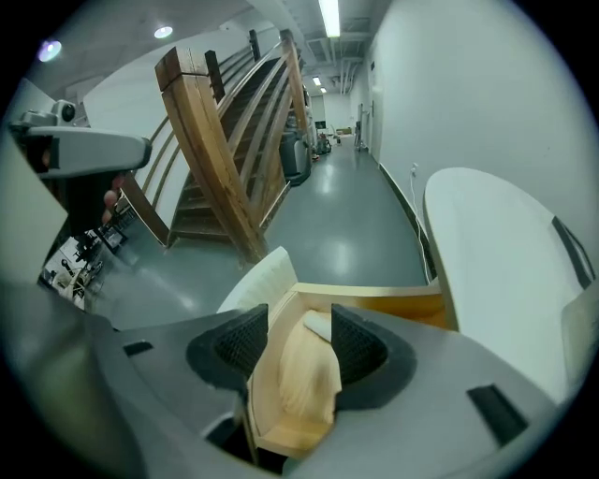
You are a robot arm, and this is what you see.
With the surface at [256, 198] set to zero depth, the surface at [174, 181] sits at 0.23 m.
Measured from the camera, the closer of the surface at [264, 184] and the surface at [175, 217] is the surface at [264, 184].
Of the pair the surface at [299, 267] and the surface at [318, 202], the one farther out is the surface at [318, 202].
The depth of the surface at [292, 223] is 1.30 m.
